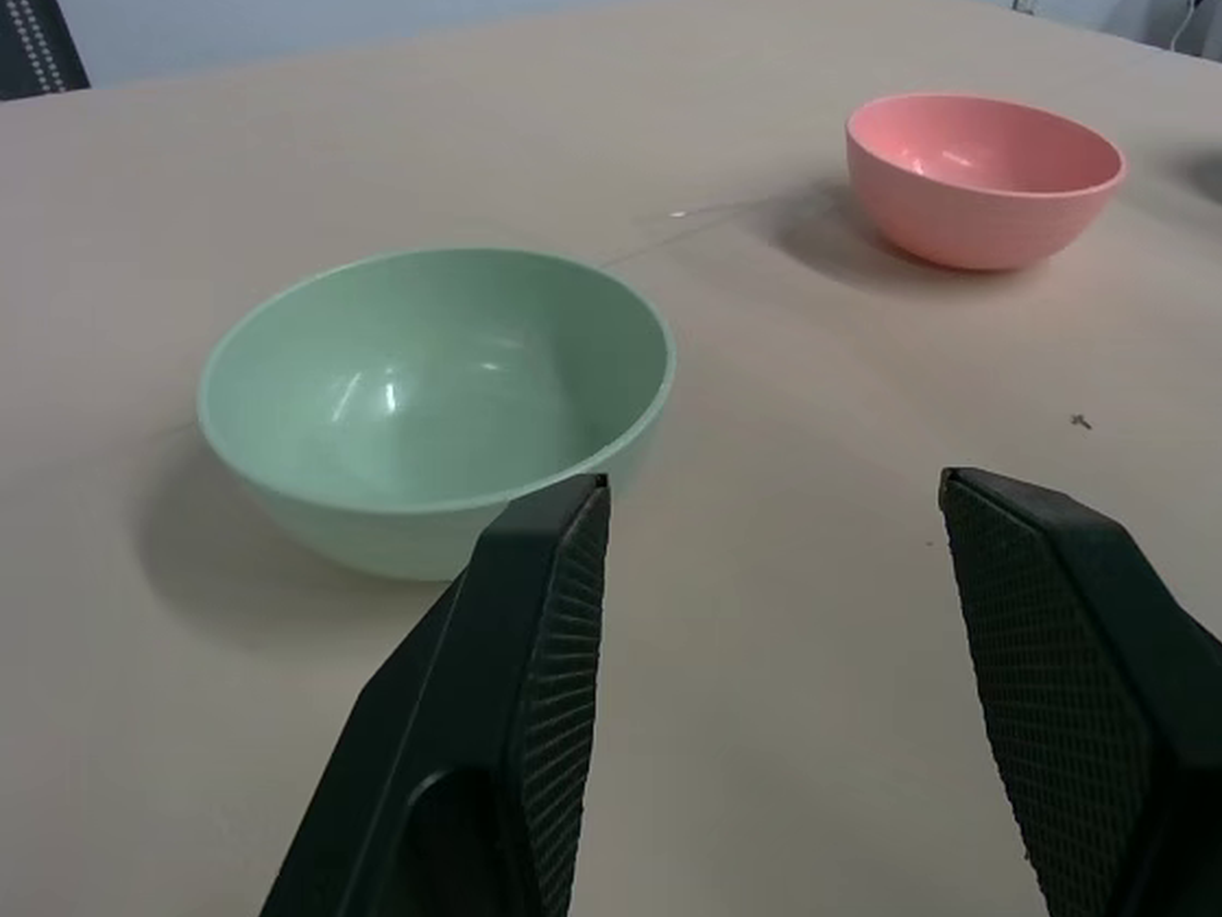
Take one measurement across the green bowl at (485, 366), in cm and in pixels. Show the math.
Physical size ≈ 13.2 cm
Edge pixels: (255, 498), (627, 286)
Size in pixels = √((627 − 255)² + (498 − 286)²) = 428 px
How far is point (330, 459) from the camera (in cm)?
28.2
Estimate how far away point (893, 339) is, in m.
0.373
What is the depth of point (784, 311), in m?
0.388
